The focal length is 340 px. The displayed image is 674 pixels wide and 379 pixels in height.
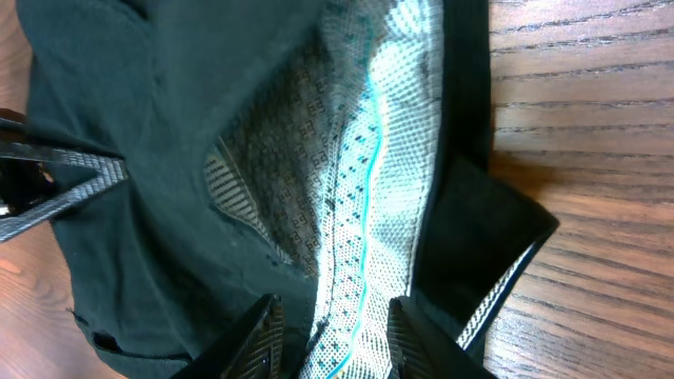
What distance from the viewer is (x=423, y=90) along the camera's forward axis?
4.66 inches

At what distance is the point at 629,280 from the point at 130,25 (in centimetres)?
26.9

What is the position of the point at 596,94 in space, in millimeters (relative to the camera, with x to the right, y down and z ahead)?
(83, -30, 107)

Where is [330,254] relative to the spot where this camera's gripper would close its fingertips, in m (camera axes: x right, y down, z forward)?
(-0.001, -0.006, 0.056)

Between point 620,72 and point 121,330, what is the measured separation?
0.355 meters

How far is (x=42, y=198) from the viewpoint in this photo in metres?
0.201

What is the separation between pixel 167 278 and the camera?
9.01 inches

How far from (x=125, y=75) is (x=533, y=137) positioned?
227 mm

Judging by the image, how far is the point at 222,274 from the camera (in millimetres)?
205

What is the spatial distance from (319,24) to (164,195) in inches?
5.67

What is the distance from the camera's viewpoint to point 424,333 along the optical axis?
0.225 feet

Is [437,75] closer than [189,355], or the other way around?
[437,75]

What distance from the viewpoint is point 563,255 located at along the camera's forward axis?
12.2 cm

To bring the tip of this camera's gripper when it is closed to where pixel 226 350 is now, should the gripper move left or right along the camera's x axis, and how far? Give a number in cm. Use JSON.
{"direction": "left", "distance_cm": 1.9}

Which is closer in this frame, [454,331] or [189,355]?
[454,331]

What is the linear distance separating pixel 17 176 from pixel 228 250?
135mm

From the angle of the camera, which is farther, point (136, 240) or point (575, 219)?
point (136, 240)

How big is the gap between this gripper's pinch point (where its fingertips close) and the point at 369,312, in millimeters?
55

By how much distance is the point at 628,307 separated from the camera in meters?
0.117

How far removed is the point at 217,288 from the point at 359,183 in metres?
0.129

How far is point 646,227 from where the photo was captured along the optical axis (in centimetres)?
10.9

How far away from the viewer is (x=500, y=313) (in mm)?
139

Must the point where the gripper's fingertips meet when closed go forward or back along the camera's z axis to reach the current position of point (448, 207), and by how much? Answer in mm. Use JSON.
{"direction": "forward", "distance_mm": 32}

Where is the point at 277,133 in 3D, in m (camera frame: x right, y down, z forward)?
(-0.026, -0.025, 0.158)

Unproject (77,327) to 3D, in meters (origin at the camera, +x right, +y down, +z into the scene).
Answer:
(-0.265, 0.145, 0.349)

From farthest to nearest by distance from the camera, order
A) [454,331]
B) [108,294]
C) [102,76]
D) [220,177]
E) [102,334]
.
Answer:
1. [102,334]
2. [108,294]
3. [102,76]
4. [220,177]
5. [454,331]

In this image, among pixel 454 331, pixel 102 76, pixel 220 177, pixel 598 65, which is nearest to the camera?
pixel 598 65
